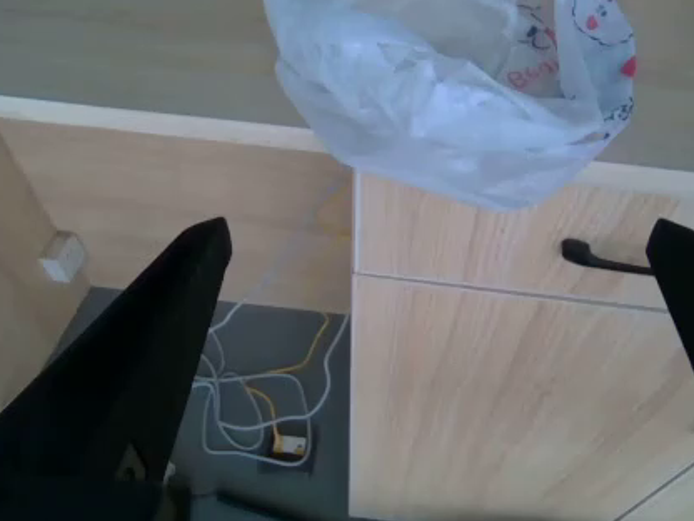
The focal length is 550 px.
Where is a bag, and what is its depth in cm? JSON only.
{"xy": [444, 62], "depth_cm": 28.5}
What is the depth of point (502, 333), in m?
0.514
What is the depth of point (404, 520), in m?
1.011
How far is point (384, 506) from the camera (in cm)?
96.2
